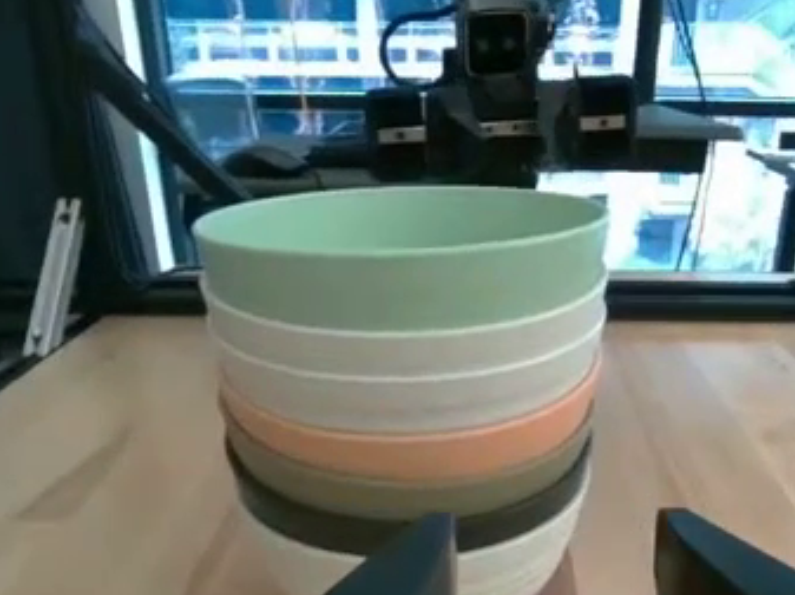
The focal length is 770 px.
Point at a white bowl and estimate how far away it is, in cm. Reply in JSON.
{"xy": [303, 348], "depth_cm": 23.2}
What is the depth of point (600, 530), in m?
0.420
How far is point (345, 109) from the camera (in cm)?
350.0
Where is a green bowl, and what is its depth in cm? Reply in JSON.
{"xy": [376, 258], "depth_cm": 21.5}
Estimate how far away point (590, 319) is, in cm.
26.4
